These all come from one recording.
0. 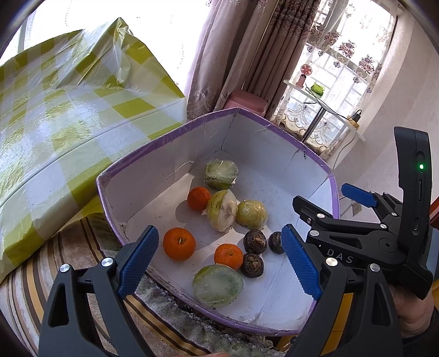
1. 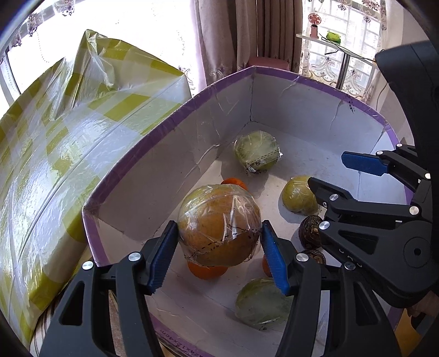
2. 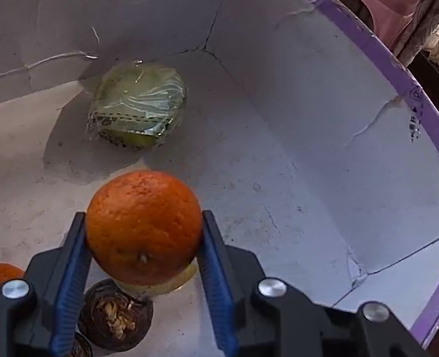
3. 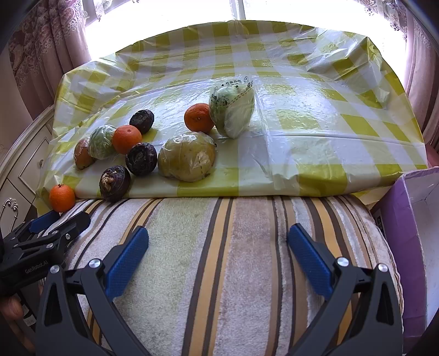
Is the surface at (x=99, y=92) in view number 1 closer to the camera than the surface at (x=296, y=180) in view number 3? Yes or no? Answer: no
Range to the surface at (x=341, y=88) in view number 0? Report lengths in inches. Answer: 47.8 inches
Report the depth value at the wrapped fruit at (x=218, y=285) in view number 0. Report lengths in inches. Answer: 6.8 inches
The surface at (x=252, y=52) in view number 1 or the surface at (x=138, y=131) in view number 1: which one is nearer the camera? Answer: the surface at (x=138, y=131) in view number 1
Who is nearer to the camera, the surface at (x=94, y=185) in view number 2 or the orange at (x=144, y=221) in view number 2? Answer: the orange at (x=144, y=221) in view number 2
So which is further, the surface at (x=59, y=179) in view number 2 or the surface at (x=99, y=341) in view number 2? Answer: the surface at (x=59, y=179) in view number 2
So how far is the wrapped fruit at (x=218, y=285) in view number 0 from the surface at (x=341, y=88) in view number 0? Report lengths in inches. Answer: 77.5 inches
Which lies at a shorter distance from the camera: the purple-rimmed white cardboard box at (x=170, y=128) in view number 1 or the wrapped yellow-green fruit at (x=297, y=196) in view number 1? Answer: the purple-rimmed white cardboard box
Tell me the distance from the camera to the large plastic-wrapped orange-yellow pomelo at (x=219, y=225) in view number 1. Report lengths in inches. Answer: 3.8 inches
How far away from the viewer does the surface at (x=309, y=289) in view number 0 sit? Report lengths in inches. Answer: 2.5 inches
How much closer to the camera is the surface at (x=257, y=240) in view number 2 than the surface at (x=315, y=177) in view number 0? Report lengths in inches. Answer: 3.2 inches
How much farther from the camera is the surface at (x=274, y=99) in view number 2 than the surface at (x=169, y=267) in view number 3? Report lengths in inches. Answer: 6.9 inches
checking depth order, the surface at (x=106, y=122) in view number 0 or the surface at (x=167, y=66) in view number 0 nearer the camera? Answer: the surface at (x=106, y=122) in view number 0
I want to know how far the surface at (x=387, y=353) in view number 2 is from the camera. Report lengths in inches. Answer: 2.6 inches
